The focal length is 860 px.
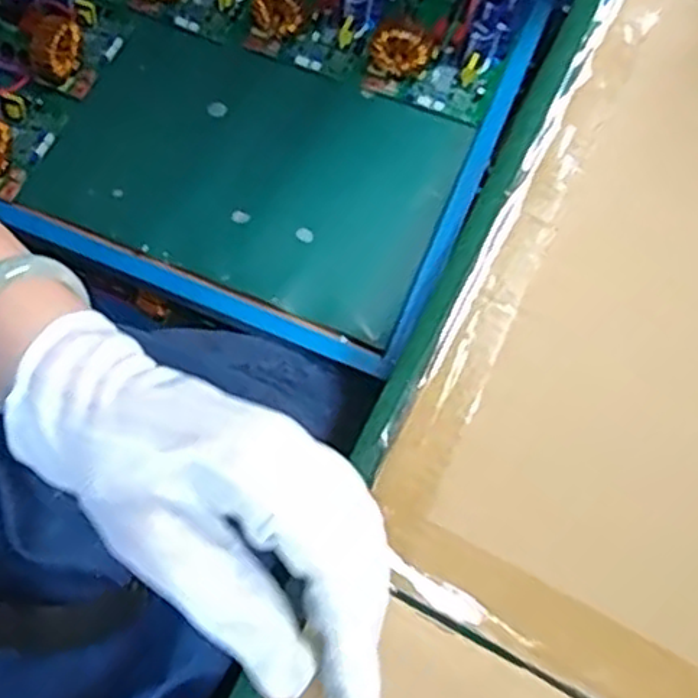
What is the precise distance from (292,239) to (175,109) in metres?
0.211

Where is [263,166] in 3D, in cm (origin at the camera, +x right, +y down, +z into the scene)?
(-9.5, -19.2, 89.7)

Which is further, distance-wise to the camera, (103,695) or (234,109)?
(234,109)

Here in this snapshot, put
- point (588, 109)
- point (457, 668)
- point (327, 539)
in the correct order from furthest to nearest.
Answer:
point (588, 109)
point (457, 668)
point (327, 539)

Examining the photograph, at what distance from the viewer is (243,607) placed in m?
0.271

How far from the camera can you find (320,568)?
272mm

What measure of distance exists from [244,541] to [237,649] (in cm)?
3.4

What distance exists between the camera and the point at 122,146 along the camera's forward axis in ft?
2.902

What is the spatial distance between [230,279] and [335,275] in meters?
0.101

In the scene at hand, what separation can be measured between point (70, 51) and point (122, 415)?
72.4 cm

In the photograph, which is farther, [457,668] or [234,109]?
[234,109]

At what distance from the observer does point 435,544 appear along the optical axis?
1.197 ft

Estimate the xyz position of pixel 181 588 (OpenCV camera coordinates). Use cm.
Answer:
(-5.5, 7.7, 27.3)

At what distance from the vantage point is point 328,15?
37.91 inches

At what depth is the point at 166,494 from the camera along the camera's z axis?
10.52 inches

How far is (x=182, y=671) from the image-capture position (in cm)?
37.8

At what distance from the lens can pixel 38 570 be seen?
43.0 cm

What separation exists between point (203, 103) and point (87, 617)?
647 mm

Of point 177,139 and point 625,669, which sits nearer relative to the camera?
point 625,669

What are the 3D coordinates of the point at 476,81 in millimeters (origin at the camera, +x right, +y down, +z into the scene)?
(127, -286, 946)

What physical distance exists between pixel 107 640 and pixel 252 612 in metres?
0.175

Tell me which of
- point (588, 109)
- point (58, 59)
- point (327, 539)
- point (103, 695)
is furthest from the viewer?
point (58, 59)

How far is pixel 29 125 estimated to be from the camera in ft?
2.849
